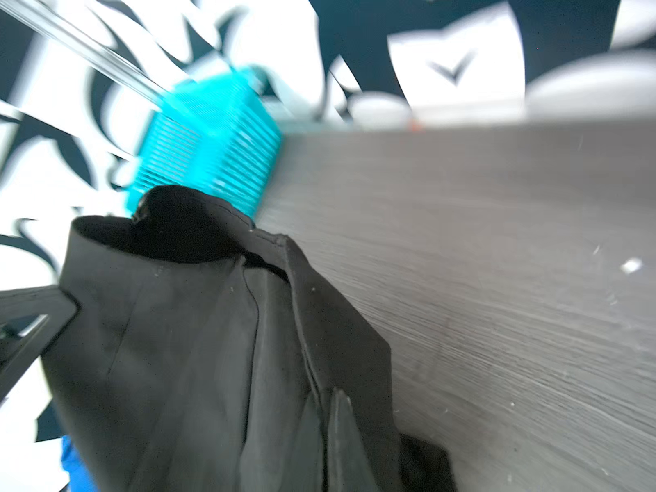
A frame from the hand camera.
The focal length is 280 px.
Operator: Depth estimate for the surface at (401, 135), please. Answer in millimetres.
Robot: 342
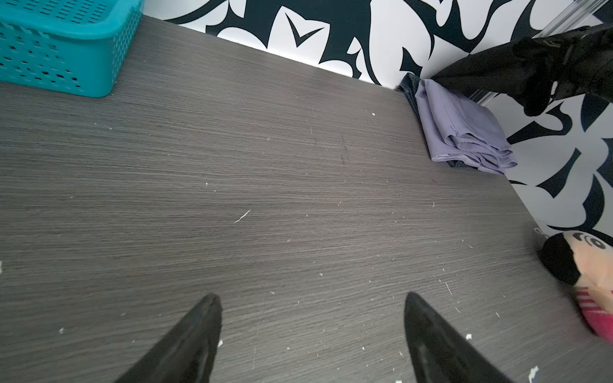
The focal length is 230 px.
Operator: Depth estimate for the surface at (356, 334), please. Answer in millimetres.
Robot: 265
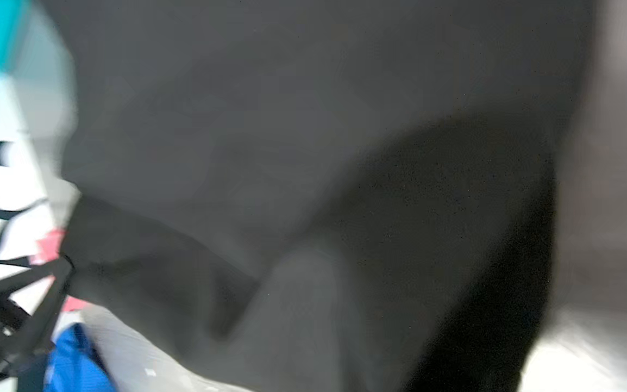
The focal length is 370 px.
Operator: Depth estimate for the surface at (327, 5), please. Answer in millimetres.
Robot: 118
